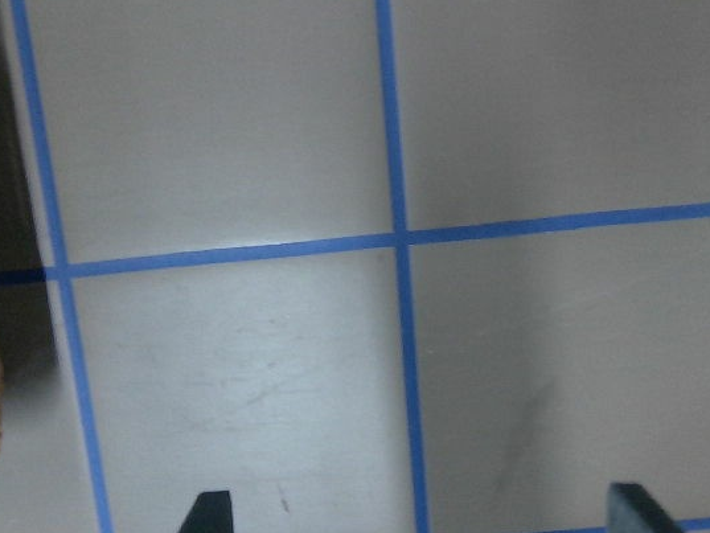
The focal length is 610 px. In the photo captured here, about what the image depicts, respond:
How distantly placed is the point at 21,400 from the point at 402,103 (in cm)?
34.9

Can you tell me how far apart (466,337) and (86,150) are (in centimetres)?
29.4

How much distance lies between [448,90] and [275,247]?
0.522 feet

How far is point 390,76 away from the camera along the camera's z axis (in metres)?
0.410

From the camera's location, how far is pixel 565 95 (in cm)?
40.8

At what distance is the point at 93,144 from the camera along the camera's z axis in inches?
16.69

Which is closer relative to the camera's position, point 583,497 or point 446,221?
point 446,221

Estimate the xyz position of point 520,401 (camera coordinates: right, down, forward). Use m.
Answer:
(0.121, 0.099, 0.442)

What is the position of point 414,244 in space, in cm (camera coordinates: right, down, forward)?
(4.2, -1.6, 42.7)

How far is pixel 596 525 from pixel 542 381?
12.4 cm

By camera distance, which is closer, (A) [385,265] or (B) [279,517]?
(A) [385,265]

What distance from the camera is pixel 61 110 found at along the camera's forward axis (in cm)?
42.1

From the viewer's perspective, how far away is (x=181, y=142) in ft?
1.383

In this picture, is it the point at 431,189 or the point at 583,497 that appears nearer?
the point at 431,189

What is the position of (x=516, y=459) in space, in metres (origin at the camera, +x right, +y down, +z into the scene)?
(0.120, 0.144, 0.449)

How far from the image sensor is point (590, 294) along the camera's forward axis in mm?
428

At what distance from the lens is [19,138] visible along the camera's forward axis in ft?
1.395

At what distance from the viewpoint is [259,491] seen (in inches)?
18.09

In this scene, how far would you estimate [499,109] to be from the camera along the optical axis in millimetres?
411

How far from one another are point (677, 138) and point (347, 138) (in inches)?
8.80

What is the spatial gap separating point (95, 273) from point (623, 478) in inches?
16.29
